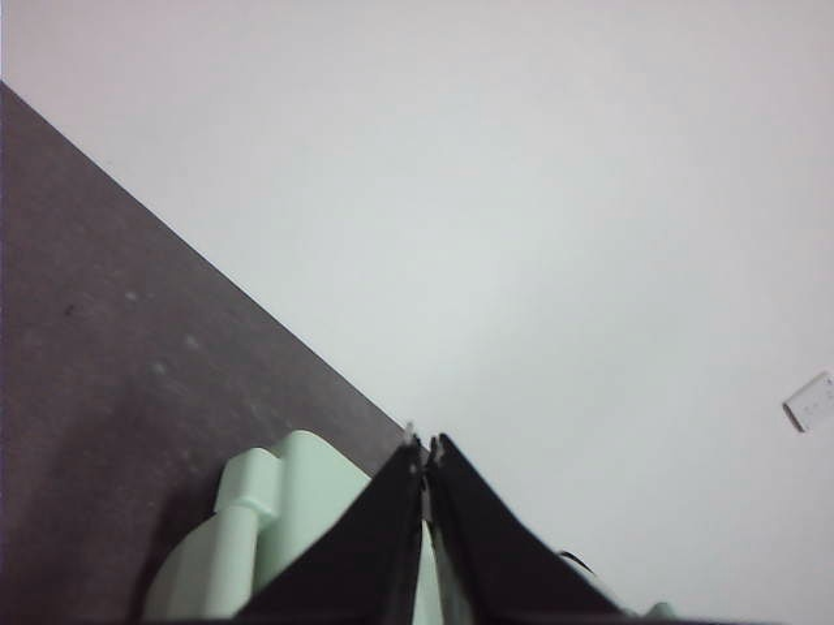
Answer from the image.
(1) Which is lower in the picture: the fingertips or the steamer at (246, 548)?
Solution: The steamer at (246, 548).
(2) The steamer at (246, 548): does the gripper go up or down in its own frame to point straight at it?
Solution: Down.
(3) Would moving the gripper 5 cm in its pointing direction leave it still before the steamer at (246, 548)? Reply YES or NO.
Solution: YES.
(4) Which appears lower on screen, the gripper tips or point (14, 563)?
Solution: Point (14, 563).
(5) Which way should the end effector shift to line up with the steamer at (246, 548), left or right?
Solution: left
